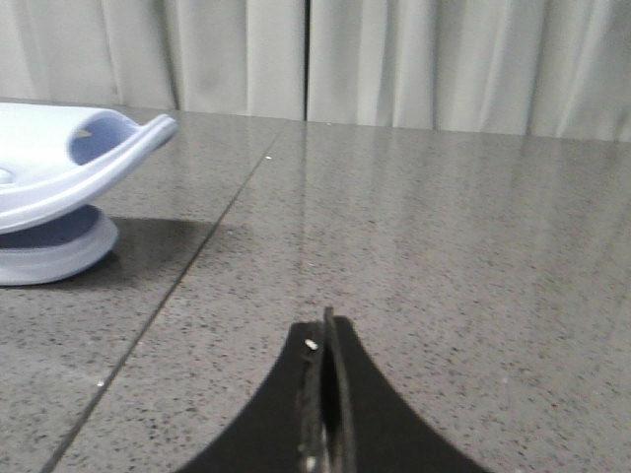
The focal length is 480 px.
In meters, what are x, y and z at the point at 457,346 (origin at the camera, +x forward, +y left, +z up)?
(0.262, -0.078, -0.065)

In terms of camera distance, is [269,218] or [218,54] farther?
[218,54]

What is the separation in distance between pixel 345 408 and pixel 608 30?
2.387ft

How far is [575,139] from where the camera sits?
70.6 centimetres

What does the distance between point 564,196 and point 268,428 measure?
0.49 metres

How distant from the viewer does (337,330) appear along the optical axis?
0.10 meters

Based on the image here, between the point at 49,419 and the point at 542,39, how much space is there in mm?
691

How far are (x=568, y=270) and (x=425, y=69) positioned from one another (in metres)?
0.41

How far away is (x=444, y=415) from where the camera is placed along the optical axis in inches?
8.59

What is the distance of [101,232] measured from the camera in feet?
1.02

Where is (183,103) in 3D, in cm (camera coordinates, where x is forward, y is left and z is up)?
(75.2, 19.8, 18.7)

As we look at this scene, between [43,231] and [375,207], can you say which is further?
[375,207]

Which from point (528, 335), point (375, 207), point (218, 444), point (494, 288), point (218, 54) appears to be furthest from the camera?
point (218, 54)

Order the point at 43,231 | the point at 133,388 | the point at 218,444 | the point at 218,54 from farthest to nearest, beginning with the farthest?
the point at 218,54, the point at 43,231, the point at 133,388, the point at 218,444

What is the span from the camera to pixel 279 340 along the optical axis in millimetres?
259

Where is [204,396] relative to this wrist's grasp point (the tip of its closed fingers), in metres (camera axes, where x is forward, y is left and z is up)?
(0.105, 0.052, -0.046)

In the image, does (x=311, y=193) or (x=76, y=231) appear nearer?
(x=76, y=231)

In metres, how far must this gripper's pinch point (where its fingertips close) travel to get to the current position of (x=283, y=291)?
0.19

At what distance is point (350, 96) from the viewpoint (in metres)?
0.71

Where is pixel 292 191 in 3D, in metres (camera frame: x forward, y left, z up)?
(0.461, 0.019, 0.032)

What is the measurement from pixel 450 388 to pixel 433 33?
1.796 feet

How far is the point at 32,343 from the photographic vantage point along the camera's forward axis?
0.25 m

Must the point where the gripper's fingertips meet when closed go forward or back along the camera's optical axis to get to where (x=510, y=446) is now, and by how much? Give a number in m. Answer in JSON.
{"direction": "forward", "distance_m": 0.088}

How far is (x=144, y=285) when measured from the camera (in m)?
0.30

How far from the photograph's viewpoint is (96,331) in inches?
10.22

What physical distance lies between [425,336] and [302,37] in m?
0.54

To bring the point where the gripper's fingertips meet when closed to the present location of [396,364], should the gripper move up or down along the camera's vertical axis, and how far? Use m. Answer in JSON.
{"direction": "down", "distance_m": 0.039}
